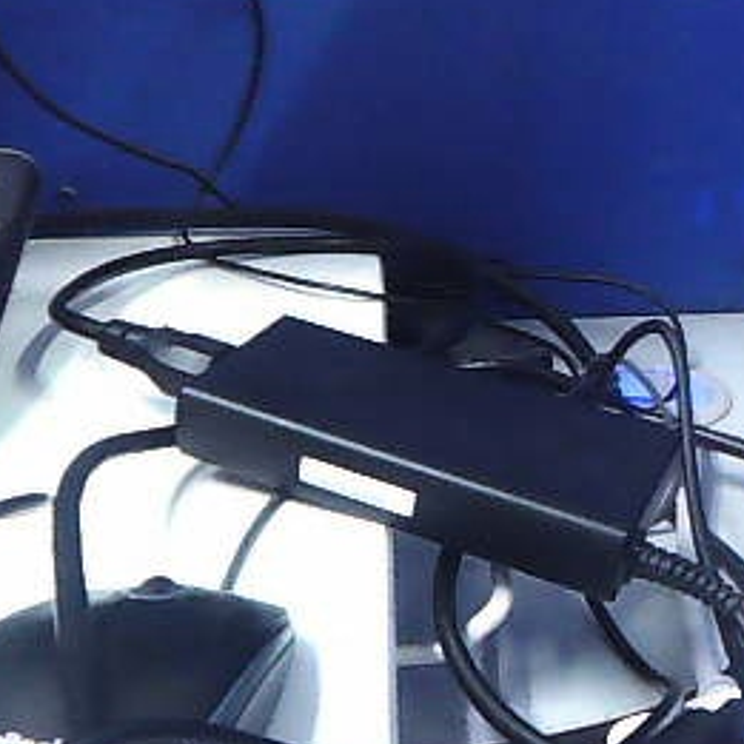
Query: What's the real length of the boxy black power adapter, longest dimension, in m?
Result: 0.129
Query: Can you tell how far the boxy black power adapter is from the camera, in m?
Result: 0.332
